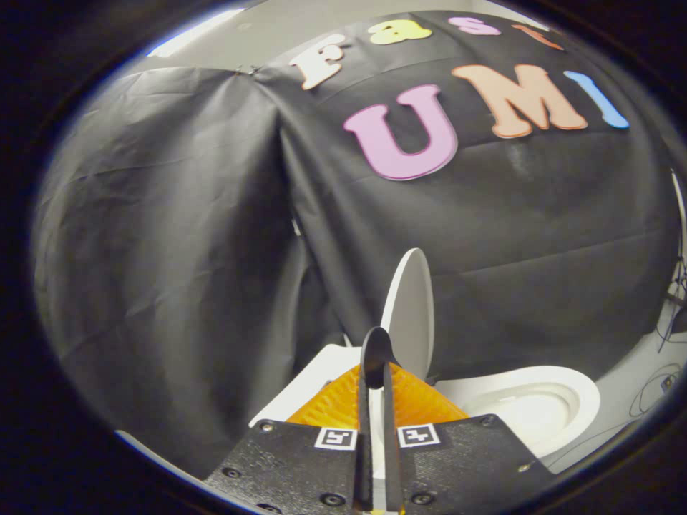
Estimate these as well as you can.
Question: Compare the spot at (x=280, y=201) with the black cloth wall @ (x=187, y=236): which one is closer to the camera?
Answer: The black cloth wall @ (x=187, y=236) is nearer the lens.

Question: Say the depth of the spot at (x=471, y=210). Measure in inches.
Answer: Close to 21.0 inches.

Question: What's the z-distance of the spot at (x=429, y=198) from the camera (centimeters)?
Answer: I'd say 58.5 centimeters.

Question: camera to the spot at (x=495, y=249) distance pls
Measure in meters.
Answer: The depth is 0.518 meters.

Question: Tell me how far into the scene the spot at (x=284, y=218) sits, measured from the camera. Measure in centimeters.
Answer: The depth is 69.4 centimeters.

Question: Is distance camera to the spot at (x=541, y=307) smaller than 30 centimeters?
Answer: Nope

